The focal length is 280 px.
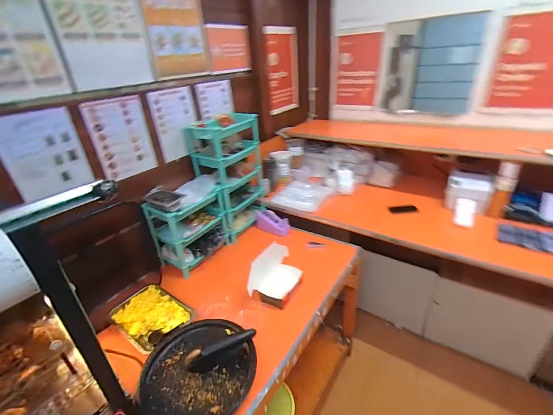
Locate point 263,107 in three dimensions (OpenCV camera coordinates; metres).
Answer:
(-0.081, -0.617, 1.718)

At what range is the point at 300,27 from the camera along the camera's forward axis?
1764 millimetres

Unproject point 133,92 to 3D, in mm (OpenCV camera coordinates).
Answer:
(-547, -437, 1062)

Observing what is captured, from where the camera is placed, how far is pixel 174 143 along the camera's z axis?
1301 mm

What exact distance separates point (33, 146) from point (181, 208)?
512 millimetres

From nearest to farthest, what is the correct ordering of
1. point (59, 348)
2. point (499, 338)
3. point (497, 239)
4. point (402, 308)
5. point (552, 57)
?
point (59, 348) → point (497, 239) → point (552, 57) → point (499, 338) → point (402, 308)

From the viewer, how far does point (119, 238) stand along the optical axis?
4.179 ft

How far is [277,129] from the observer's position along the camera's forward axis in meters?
1.81

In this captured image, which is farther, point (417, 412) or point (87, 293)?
point (417, 412)

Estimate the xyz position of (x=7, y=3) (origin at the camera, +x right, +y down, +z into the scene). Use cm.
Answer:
(-71.5, -54.3, 74.1)

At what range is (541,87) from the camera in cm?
140.7

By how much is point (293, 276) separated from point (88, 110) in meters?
0.96

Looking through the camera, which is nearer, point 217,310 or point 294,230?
point 217,310

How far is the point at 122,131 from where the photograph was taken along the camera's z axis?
107.4 cm

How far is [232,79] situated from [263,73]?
24.5cm

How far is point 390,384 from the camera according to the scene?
4.988ft

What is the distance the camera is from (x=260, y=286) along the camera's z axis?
1.08 m

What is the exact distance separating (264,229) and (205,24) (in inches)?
40.18

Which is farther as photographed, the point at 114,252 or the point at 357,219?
the point at 357,219

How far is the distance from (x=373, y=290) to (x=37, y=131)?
6.711 feet

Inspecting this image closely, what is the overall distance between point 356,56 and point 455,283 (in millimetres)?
1497

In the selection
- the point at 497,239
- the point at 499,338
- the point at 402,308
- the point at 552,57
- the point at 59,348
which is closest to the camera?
the point at 59,348

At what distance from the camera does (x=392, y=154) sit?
5.534 ft
